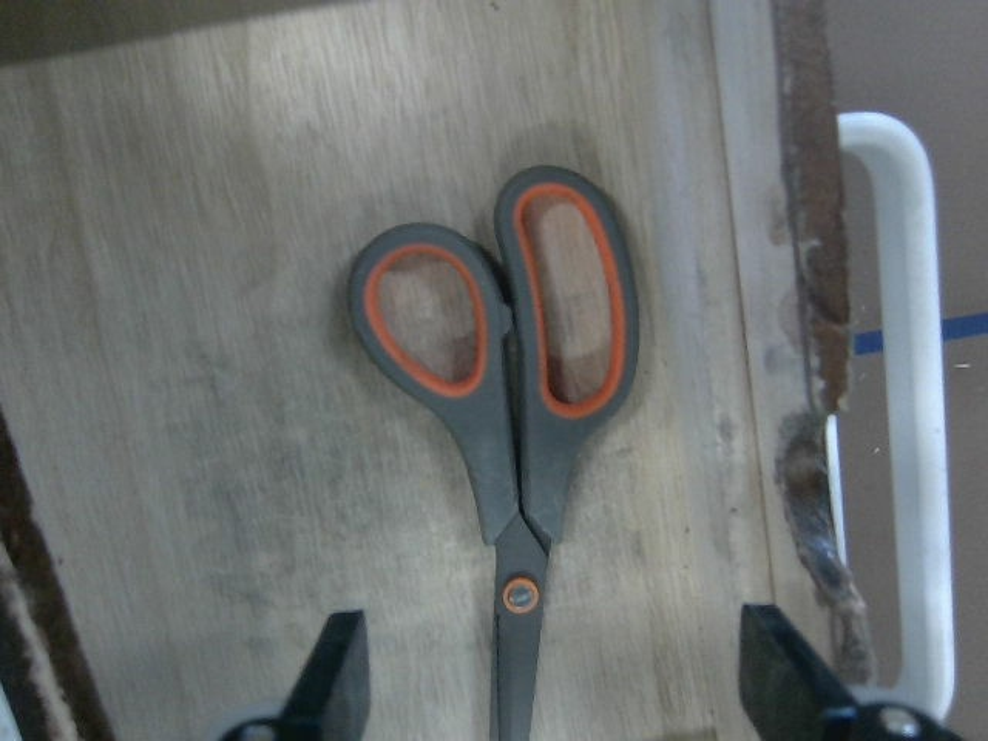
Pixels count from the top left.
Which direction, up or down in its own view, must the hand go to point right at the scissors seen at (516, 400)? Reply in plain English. In the wrist camera image, pointing straight at the scissors seen at (516, 400) requires the gripper to move up.
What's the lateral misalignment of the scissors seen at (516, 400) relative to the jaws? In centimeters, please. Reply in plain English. In the left-right direction, the scissors seen at (516, 400) is displaced from the claw by 0.6 cm left.
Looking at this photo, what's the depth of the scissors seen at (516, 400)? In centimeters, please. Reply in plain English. The scissors seen at (516, 400) is at a depth of 21.9 cm.
